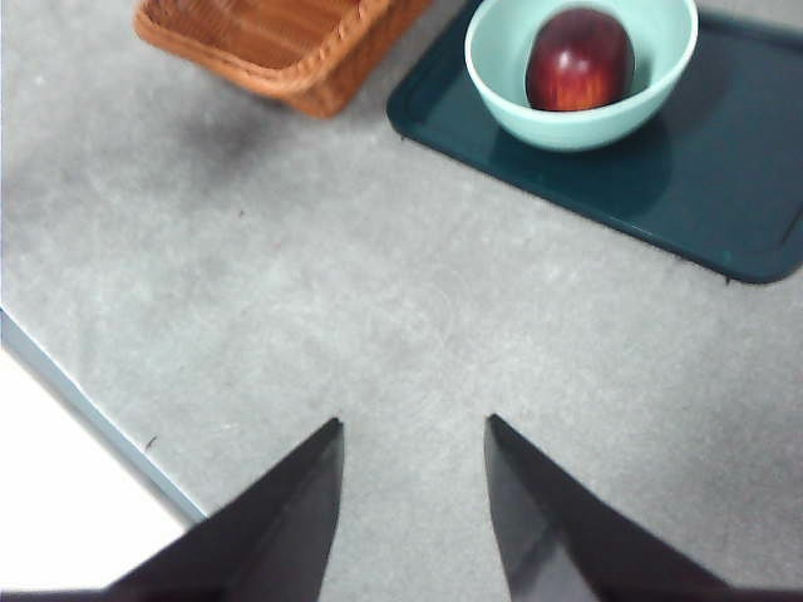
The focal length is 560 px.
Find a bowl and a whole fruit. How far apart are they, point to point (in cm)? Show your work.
Bowl: pixel (502, 75), depth ≈ 34.3 cm
Whole fruit: pixel (577, 59), depth ≈ 30.1 cm
Gap in the image plane ≈ 3.4 cm
Depth gap = 34.3 − 30.1 = 4.2 cm
Distance = √(gap in the image plane² + depth gap²) = √(3.4² + 4.2²) = 5.4 cm
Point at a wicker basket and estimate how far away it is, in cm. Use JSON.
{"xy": [282, 38], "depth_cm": 44.5}
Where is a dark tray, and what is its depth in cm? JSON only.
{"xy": [703, 188], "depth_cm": 30.8}
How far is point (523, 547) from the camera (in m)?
0.093
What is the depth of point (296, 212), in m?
0.380
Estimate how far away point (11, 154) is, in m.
0.487
